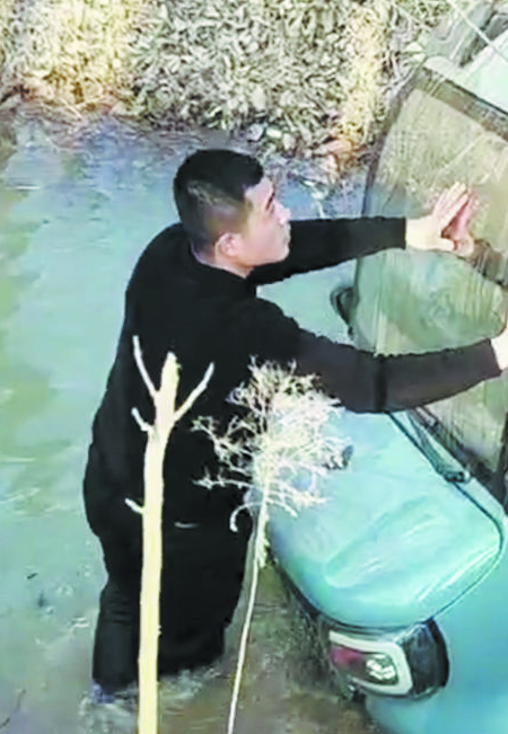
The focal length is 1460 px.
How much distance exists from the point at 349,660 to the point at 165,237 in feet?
4.55

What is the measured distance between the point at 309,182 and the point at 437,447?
13.3 feet

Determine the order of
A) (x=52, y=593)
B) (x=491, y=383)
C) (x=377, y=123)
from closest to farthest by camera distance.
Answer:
(x=491, y=383), (x=52, y=593), (x=377, y=123)

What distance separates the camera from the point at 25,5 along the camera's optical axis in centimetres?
990

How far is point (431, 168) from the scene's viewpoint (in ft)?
14.6

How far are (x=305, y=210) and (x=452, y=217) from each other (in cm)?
375

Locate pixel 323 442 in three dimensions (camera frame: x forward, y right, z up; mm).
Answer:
(4345, 207, -224)

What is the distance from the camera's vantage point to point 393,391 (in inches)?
157

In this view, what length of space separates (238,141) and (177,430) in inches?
174

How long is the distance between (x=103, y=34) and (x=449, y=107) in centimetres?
552

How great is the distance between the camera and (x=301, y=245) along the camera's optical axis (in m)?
4.69

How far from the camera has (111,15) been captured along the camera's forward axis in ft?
31.2

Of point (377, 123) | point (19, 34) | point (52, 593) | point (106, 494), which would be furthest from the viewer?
point (19, 34)

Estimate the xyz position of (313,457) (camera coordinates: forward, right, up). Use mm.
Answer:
(4354, 178, -267)

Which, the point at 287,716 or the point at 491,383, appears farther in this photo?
the point at 287,716

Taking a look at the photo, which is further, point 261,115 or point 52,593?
point 261,115

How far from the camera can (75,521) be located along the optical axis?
21.5ft

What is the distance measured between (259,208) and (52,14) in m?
5.90

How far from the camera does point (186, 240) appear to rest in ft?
14.6

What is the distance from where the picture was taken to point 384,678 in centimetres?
415

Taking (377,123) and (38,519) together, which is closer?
(38,519)

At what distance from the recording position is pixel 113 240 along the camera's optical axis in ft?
27.0

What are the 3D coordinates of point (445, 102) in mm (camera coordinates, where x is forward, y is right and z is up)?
(4405, 585, 814)
